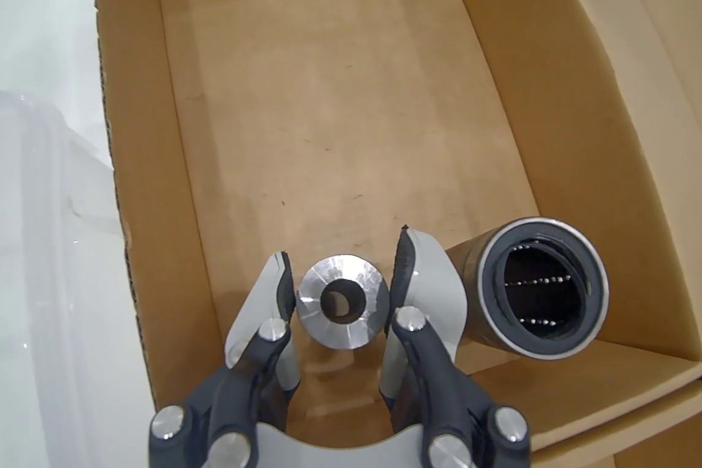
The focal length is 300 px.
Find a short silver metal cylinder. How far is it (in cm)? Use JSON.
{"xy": [363, 323], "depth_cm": 11.1}
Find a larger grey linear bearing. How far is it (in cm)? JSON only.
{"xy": [545, 292], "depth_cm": 11.5}
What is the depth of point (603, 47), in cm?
12.3
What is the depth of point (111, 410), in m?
0.16
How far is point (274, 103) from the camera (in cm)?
17.9
